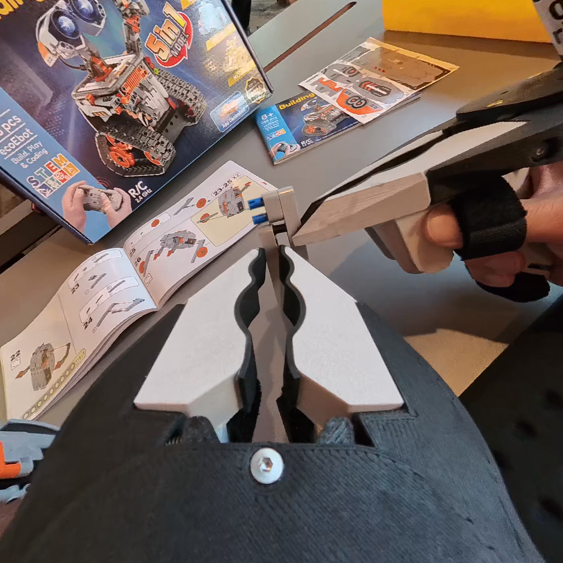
Q1. From where this photo was taken, how far away is the spot at [476, 390] in mm?
A1. ~164 mm

Q2. Could you estimate how far the spot at [354, 352] is from the camera in mm?
A2. ~78 mm

Q3. Length of the straight line joining the spot at [18, 172] and the spot at [354, 352] in mm?
A3. ~386 mm

Q4. Estimate how far from the lens the spot at [400, 56] is. Measure in mm.
A4. ~367 mm

Q5. How far away does the spot at [18, 172] sit from the point where this was shot in mm?
A5. ~281 mm

Q6. Say the depth of the spot at [416, 395]. Measure in mm.
A6. ~67 mm

Q7. depth check: the spot at [105, 189] beyond the spot at [235, 292]?
A7. yes

Q8. Between the spot at [476, 390] and the spot at [400, 56], what's the distance in mm?
A8. ~422 mm

